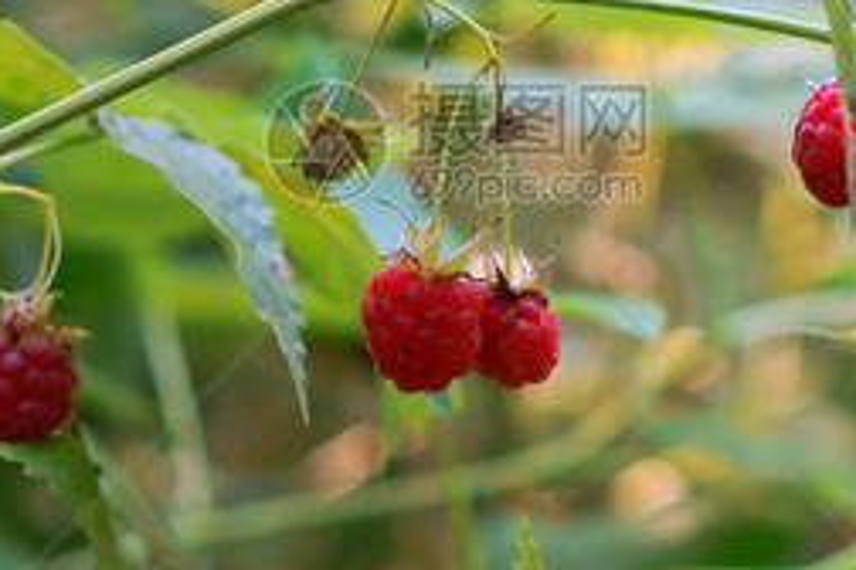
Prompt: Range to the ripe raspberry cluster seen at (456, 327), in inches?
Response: 11.8

